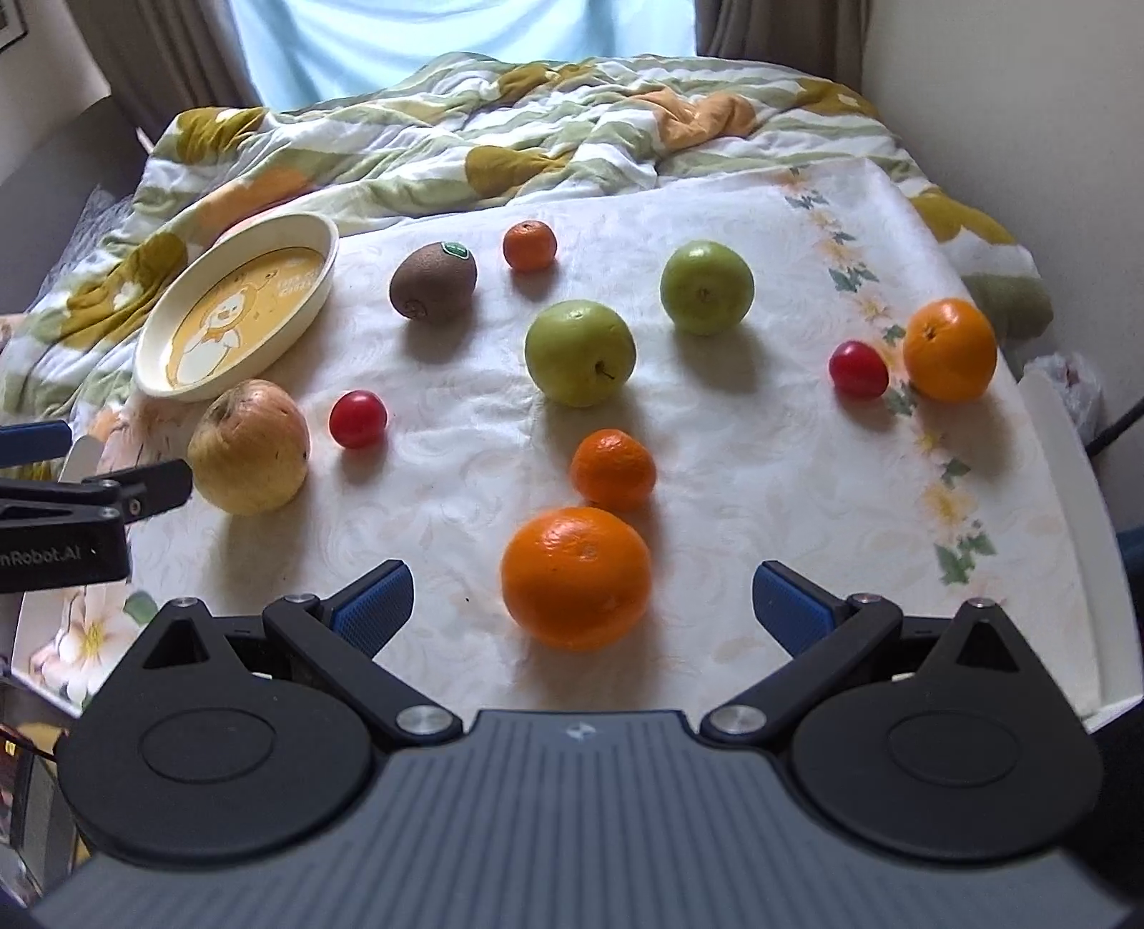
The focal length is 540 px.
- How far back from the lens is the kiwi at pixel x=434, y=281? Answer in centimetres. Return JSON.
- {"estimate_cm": 29.3}
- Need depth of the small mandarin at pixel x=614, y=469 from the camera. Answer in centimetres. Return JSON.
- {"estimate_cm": 21.9}
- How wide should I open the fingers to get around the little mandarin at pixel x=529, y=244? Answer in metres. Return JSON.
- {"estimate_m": 0.035}
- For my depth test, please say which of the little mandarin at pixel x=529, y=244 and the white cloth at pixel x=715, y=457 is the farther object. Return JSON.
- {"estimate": "little mandarin"}
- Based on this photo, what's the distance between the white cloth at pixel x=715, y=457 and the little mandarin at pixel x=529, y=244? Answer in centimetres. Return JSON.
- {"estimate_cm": 17.7}
